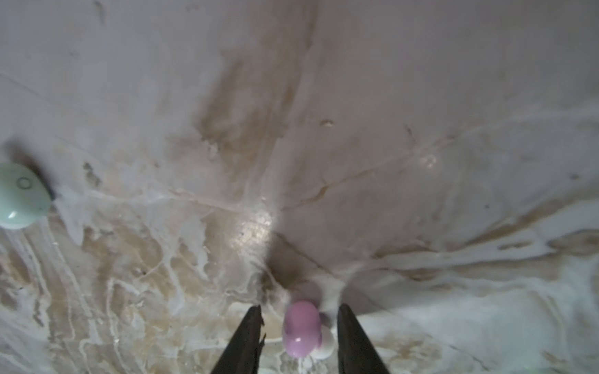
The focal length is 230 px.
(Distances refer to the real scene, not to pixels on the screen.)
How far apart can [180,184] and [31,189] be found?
0.055 metres

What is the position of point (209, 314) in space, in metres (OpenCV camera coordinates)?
(-0.043, 0.058, 0.111)

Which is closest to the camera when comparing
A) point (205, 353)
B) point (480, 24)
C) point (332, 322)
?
point (480, 24)

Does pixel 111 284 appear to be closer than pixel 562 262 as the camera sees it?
No

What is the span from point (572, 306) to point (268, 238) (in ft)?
0.362

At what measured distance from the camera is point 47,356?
153mm

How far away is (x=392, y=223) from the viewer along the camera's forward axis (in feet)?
0.252

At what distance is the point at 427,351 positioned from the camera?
101mm

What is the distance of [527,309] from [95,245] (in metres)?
0.176

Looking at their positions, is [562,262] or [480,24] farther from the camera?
[562,262]

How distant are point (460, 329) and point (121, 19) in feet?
0.500

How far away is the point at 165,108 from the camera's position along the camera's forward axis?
0.232 feet

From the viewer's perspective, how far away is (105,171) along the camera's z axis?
84 millimetres

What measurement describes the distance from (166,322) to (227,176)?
0.297ft

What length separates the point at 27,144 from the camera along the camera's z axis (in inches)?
3.28

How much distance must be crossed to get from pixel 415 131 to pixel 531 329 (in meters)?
0.091

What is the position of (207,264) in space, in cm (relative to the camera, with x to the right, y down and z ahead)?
(-3.9, 3.0, 9.7)

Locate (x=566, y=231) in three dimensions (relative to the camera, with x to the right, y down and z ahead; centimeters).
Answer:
(8.2, 1.3, 7.0)

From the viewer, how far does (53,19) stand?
0.211 ft

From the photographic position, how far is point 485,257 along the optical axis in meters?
0.078

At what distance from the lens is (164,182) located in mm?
82

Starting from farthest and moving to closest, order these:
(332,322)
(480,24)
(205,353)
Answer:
(205,353) > (332,322) > (480,24)

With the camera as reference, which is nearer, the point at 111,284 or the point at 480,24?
the point at 480,24
